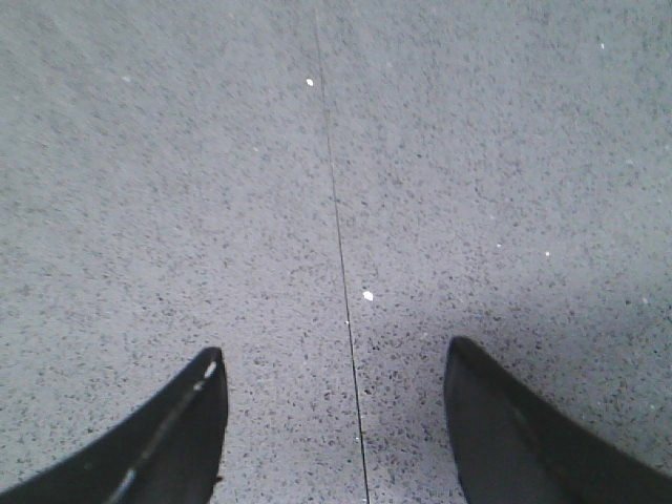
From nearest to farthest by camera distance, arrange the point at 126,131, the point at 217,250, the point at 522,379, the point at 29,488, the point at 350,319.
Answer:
1. the point at 29,488
2. the point at 522,379
3. the point at 350,319
4. the point at 217,250
5. the point at 126,131

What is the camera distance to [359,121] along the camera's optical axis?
0.366 m

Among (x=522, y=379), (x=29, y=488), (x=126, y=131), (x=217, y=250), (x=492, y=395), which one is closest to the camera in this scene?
(x=29, y=488)

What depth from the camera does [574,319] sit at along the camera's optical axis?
0.942 feet

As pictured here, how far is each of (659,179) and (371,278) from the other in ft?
0.602

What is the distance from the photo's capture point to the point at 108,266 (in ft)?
1.143

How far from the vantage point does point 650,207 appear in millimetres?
307

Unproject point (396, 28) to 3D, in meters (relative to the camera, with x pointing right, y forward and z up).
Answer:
(0.048, 0.396, 0.161)

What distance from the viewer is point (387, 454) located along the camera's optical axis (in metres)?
0.274

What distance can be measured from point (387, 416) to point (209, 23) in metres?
0.338

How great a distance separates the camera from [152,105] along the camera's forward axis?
402 mm

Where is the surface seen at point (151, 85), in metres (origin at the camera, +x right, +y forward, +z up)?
(-0.143, 0.411, 0.122)

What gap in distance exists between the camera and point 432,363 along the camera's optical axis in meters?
0.289

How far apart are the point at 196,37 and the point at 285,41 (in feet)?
0.249

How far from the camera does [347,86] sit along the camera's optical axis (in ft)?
1.249

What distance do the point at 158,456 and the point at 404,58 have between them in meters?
0.359

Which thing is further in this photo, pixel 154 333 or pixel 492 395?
pixel 154 333

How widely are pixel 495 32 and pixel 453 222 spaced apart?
0.516ft

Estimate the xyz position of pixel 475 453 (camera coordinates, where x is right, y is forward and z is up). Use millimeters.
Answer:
(26, 96, -39)

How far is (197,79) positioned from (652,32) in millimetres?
330

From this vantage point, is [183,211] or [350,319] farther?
[183,211]

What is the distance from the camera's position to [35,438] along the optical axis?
0.307m

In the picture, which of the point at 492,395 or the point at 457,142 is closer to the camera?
the point at 492,395
